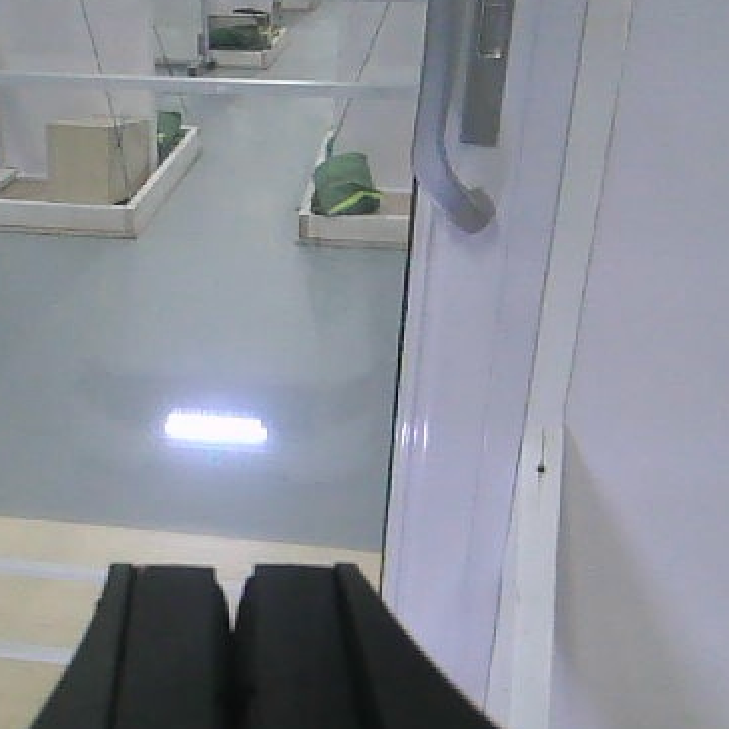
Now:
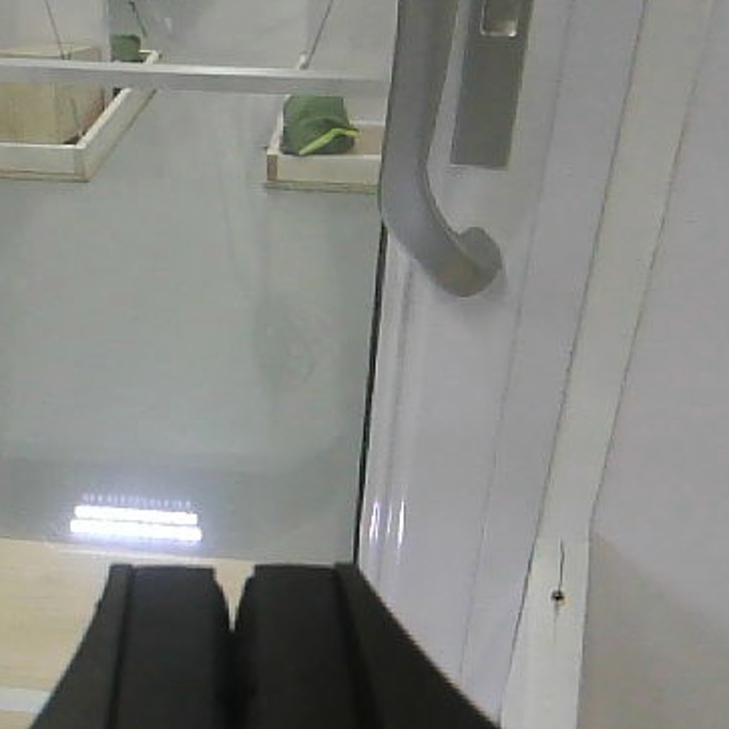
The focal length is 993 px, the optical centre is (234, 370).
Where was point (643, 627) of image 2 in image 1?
[607, 501]
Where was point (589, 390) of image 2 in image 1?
[559, 309]
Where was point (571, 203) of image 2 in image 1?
[540, 171]
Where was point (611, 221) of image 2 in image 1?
[568, 184]
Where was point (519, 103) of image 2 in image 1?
[503, 102]
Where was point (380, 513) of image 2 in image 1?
[410, 407]
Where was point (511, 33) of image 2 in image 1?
[497, 55]
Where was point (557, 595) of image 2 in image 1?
[540, 468]
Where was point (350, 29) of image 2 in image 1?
[392, 54]
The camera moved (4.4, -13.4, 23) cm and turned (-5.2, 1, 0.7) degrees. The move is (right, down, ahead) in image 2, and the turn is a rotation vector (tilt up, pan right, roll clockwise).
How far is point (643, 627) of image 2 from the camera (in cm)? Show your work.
Same point in image 1: (607, 501)
Lens distortion: small
With the camera's turn undone = (607, 501) rotated by (5.2, -1, -0.7) degrees = (586, 405)
Parallax in y = 405 − 627 = -222 px
Pixels from centre = 405 − 370 = 35 px
Depth = (focal length × move down − pixels from centre × move ahead) ÷ parallax = (993 × (-13.4) − 35 × 23) ÷ (-222) = (-13306.2 − 805) ÷ (-222) = -14111.2 ÷ (-222) = 63.6 cm
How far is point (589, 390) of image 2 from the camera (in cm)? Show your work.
Same point in image 1: (559, 309)
Lens distortion: small
With the camera's turn undone = (559, 309) rotated by (5.2, -1, -0.7) degrees = (542, 214)
Parallax in y = 214 − 390 = -176 px
Pixels from centre = 214 − 370 = -156 px
Depth = (focal length × move down − pixels from centre × move ahead) ÷ parallax = (993 × (-13.4) − (-156) × 23) ÷ (-176) = (-13306.2 − (-3588)) ÷ (-176) = -9718.2 ÷ (-176) = 55.2 cm
